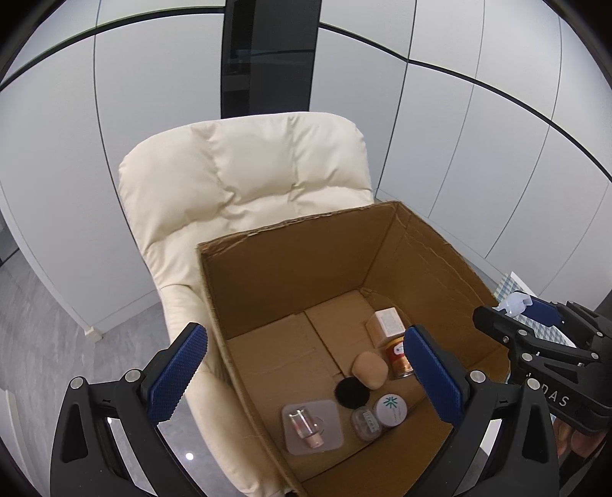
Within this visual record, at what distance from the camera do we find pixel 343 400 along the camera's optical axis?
30.6 cm

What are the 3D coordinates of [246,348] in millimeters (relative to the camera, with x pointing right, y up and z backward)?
(-95, -149, -358)

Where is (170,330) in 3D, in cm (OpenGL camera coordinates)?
(-18.2, -9.8, -27.2)

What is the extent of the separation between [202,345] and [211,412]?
162 millimetres

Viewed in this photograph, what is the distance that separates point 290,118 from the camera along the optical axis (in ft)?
1.368

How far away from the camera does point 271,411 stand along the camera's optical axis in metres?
0.292

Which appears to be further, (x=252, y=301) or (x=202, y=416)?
(x=252, y=301)

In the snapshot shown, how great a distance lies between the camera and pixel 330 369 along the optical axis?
35.4 centimetres

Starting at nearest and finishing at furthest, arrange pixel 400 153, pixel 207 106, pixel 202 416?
pixel 202 416 → pixel 207 106 → pixel 400 153

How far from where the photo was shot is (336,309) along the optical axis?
0.436 m

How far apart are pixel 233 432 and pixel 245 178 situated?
0.397 metres

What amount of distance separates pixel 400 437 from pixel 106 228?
87.8cm

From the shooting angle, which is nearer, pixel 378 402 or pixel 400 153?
pixel 378 402

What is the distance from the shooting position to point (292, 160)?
1.471ft

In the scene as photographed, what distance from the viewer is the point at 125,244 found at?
62.0 centimetres

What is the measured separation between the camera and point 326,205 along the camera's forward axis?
0.498 m

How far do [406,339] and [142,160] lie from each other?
39.7 centimetres
